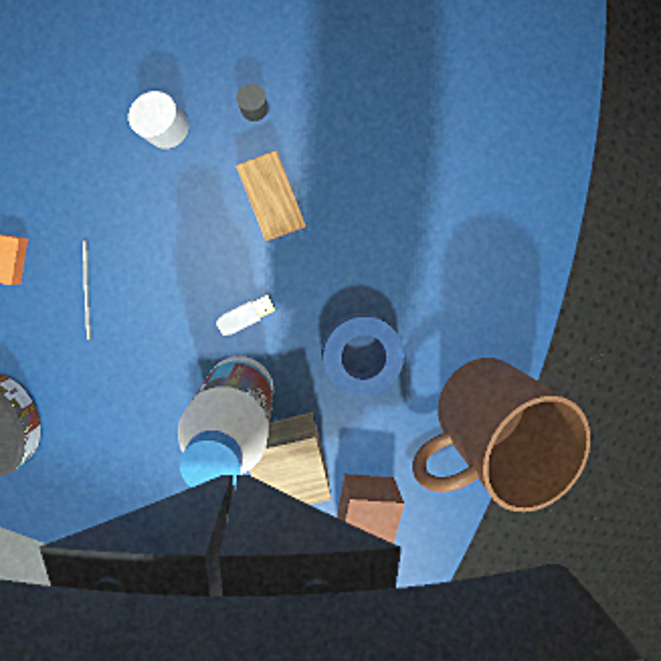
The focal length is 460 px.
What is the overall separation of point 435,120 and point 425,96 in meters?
0.020

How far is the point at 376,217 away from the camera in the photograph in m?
0.325

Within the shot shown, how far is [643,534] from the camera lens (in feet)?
4.937

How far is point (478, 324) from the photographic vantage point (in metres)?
0.344

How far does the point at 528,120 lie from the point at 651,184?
1.368 meters

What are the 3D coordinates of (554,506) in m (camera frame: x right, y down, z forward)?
(0.813, 0.591, 1.428)

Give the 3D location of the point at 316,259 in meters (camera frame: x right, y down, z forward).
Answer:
(-0.010, -0.050, 0.326)

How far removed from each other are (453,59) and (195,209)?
0.746 feet

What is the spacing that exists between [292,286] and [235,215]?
0.065m

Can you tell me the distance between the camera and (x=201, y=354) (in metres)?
0.331

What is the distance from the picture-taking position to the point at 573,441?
27.8 centimetres

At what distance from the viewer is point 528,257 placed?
0.338 metres

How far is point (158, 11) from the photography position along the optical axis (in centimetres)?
28.3

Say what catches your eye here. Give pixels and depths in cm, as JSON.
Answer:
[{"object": "plug", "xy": [243, 316], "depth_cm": 31.9}, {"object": "mug", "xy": [522, 449], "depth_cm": 33.0}, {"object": "bottle", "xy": [227, 421], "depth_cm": 22.9}, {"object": "block", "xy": [271, 195], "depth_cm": 29.3}, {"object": "cube", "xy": [294, 459], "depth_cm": 29.9}]

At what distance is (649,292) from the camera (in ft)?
4.336
